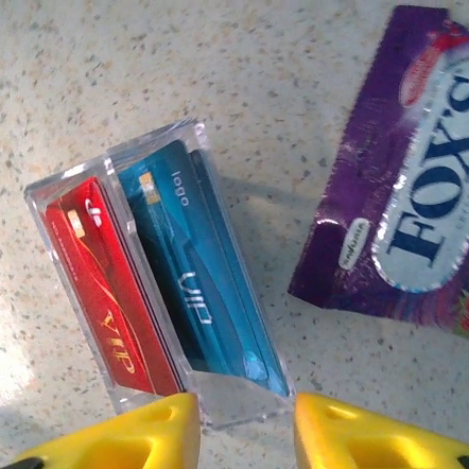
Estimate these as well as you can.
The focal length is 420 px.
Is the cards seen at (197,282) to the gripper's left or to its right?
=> Left
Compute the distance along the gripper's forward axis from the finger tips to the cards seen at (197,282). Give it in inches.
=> 2 in
